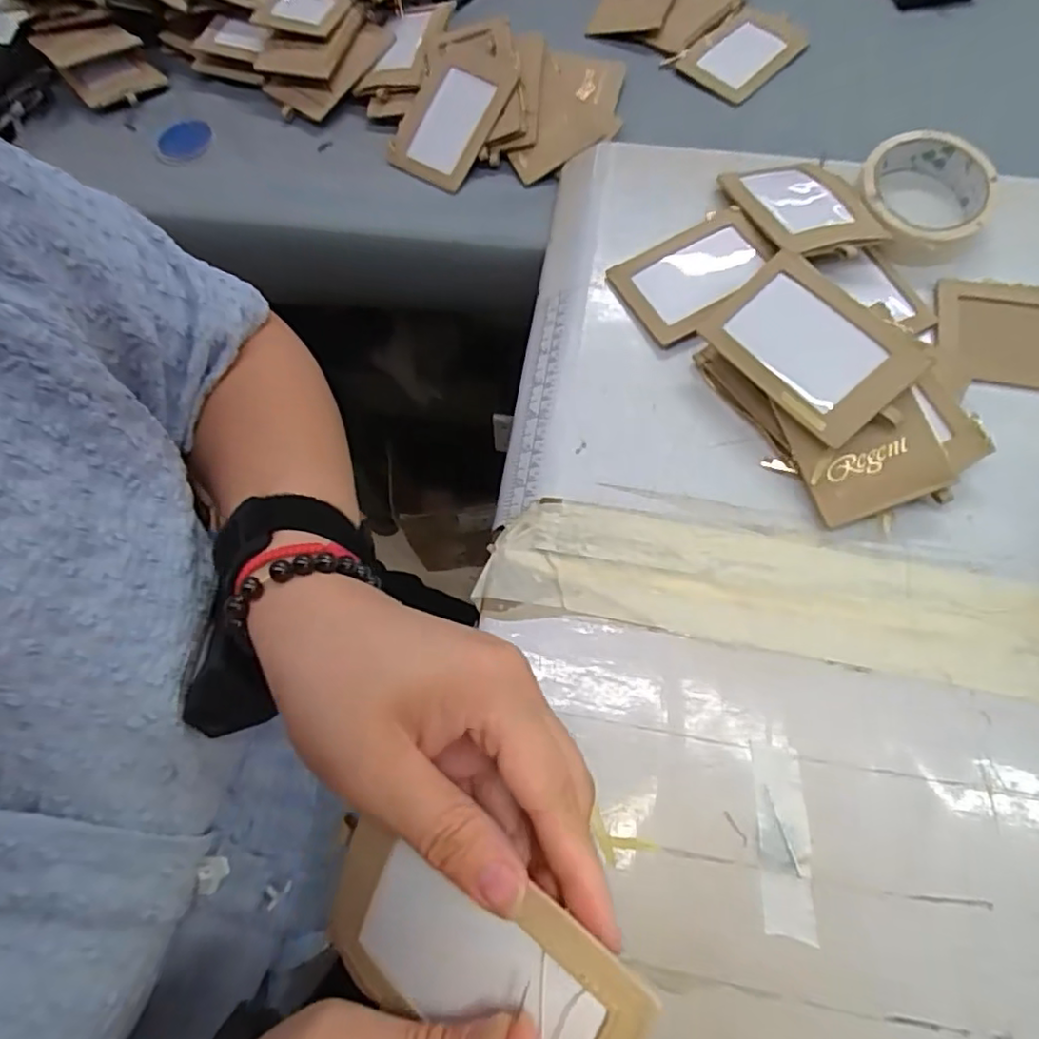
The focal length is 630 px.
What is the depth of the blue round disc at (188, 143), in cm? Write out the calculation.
Endpoints: (156, 141), (211, 141)
True span: about 4.9 cm
Span in pixels = 211 - 156 = 55 px
Distance = focal length * true span / span in pixels = 630 * 4.9 / 55 = 56.1 cm
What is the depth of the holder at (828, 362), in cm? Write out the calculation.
Endpoints: (746, 283), (887, 405)
True span: about 11.1 cm
Span in pixels = sqrt((887 - 746)^2 + (405 - 283)^2) = 186 px
Distance = focal length * true span / span in pixels = 630 * 11.1 / 186 = 37.6 cm
